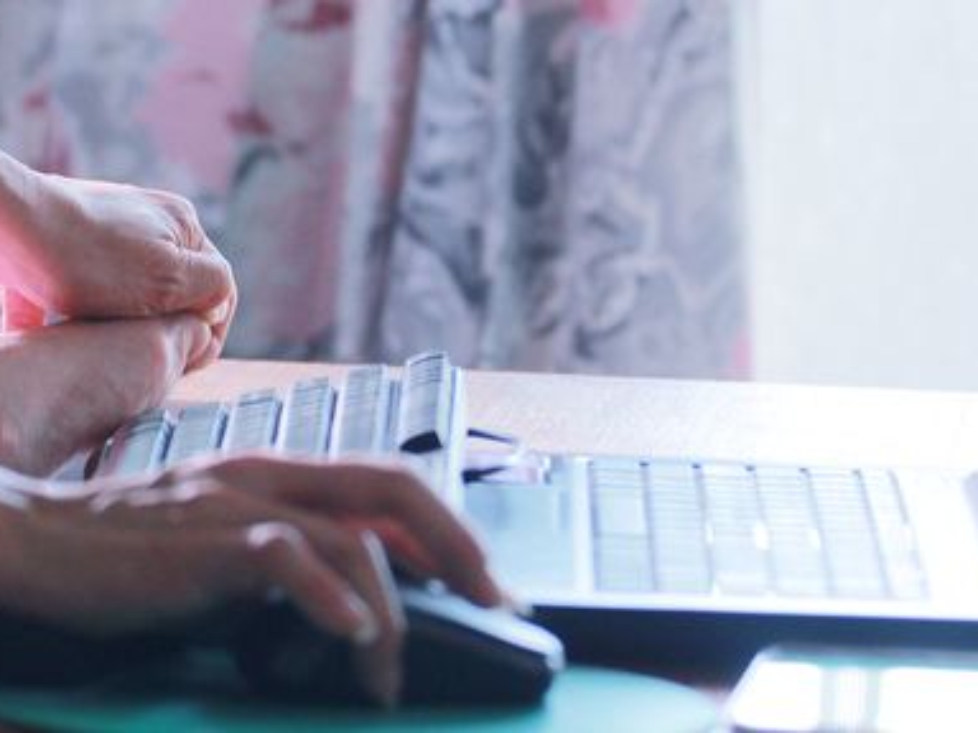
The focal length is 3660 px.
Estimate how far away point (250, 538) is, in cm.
122.2
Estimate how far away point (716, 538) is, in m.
1.479
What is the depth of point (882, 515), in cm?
152.4
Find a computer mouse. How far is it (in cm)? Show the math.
Location: (429, 652)
Edges: (233, 652), (564, 655)
Size in the image = sqrt((564 - 233)^2 + (655 - 652)^2) = 331 px
Physical size: about 11.3 cm
Distance = focal length * physical size / size in the image = 3660 * 11.3 / 331 = 124.9 cm
